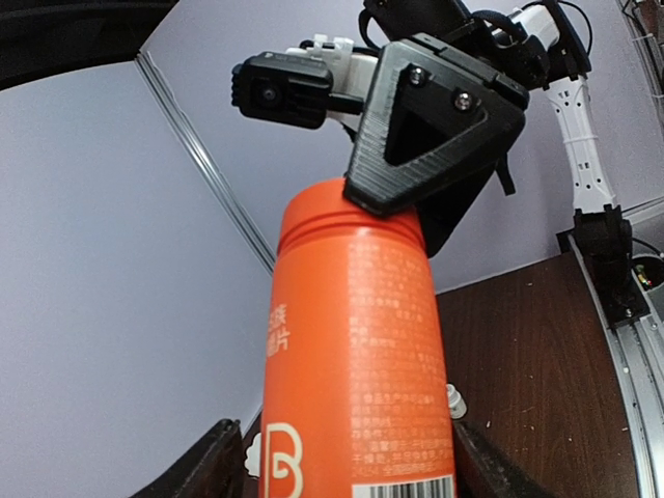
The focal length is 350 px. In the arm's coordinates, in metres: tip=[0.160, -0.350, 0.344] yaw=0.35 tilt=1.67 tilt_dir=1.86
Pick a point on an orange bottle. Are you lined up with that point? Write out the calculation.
Orange bottle: pixel (358, 424)
Spot straight below the gripper: (345, 440)
Offset right in the picture ≈ 0.015 m
Offset up in the picture ≈ -0.017 m, after correcting for the viewing angle (in raw pixels, the point is above the landing spot)
Picture right, in the arm's axes = (cos(yaw), sin(yaw)) = (cos(0.35), sin(0.35)) = (0.939, 0.343)
Picture up, in the arm's axes = (-sin(yaw), cos(yaw)) = (-0.343, 0.939)
Move = offset right × picture right + offset up × picture up = 0.015 × (0.939, 0.343) + (-0.017) × (-0.343, 0.939) = (0.020, -0.011) m
Goal = tip + move = (0.160, -0.350) + (0.020, -0.011) = (0.180, -0.361) m
Distance to move = √(0.020² + (-0.011)²) = 0.023 m
Lined up (within 0.02 m)? 0.023 ≥ 0.02, so no
